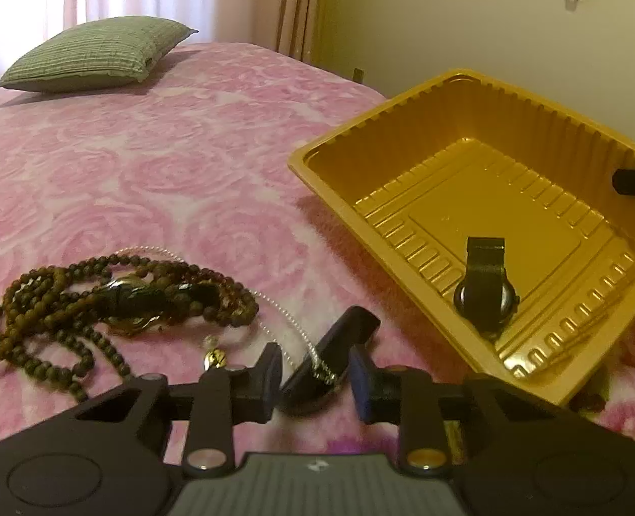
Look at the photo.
Q1. If I'm looking through this camera, how far away is the surface at (x=0, y=292)?
A1. about 19.4 centimeters

Q2. If I'm looking through this camera, how far away is the surface at (x=467, y=25)?
A2. about 120.0 centimeters

Q3. If I'm looking through this camera, how far away is the surface at (x=541, y=192)?
A3. about 26.5 centimeters

Q4. If I'm looking through this camera, how far away is the surface at (x=433, y=321)?
A4. about 17.2 centimeters

Q5. If I'm looking through this camera, how far away is the surface at (x=378, y=85)?
A5. about 174.9 centimeters

Q6. If I'm looking through this camera, how far away is the surface at (x=473, y=168)?
A6. about 30.8 centimeters

